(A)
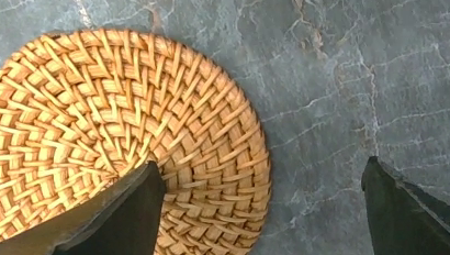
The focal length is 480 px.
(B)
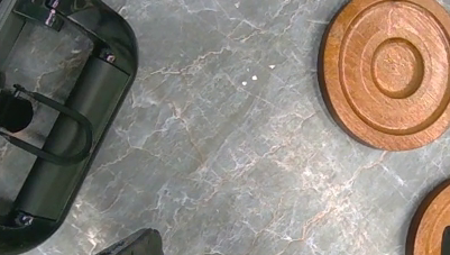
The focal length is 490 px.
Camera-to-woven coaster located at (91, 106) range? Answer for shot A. about 0.155 m
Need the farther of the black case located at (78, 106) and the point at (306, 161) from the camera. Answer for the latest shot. the point at (306, 161)
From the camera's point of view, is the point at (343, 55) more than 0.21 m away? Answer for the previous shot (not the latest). no
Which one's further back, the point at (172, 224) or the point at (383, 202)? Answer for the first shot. the point at (172, 224)
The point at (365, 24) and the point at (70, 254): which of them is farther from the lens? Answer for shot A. the point at (365, 24)
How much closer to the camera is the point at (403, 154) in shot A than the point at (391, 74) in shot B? 0.163 m
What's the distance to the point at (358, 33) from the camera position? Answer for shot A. about 0.149 m
